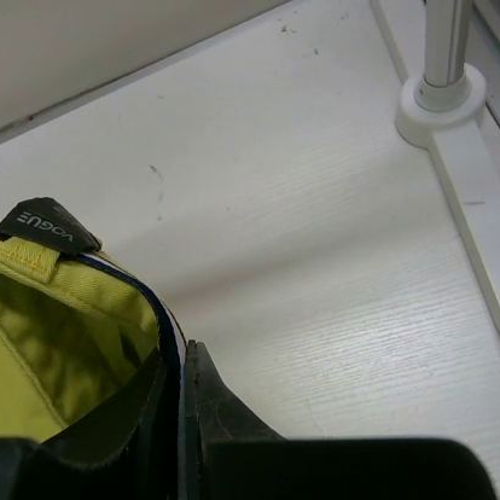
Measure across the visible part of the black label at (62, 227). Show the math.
Physical size ≈ 2.1 cm
Endpoints: (8, 213), (92, 235)
Apparent size = √((92 - 8)² + (235 - 213)²) = 87 px
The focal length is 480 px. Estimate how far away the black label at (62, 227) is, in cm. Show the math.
Distance = focal length × physical size / apparent size = 480 × 2.1 / 87 = 11.6 cm
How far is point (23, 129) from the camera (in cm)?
53.0
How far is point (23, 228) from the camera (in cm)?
11.4
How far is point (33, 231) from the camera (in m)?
0.11
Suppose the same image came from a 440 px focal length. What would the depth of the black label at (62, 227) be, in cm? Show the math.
Distance = focal length × physical size / apparent size = 440 × 2.1 / 87 = 10.6 cm
